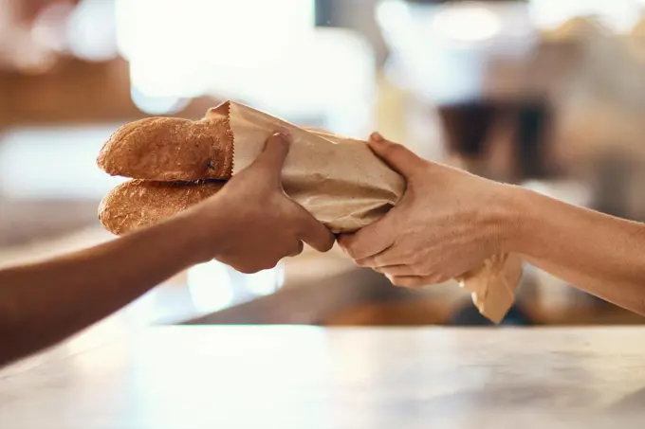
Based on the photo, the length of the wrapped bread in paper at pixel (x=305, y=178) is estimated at 34.8 centimetres.
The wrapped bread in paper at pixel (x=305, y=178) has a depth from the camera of 97.0 centimetres.
